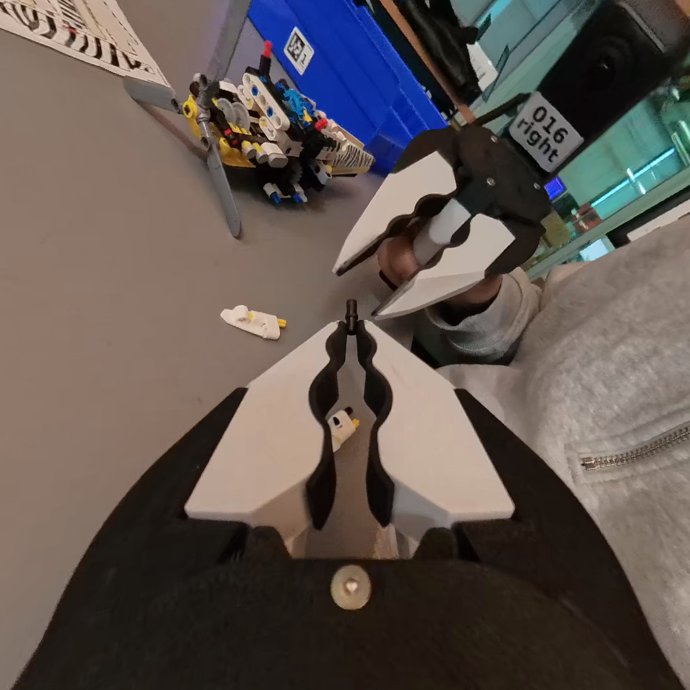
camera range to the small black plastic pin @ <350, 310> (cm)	15.0
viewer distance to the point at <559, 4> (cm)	462.6
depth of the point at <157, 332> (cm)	15.3
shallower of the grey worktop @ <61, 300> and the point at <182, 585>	point at <182, 585>
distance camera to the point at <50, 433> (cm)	11.1
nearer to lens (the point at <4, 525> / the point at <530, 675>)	point at <530, 675>
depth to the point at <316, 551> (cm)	14.8
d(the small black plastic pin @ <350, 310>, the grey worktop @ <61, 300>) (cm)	11.1
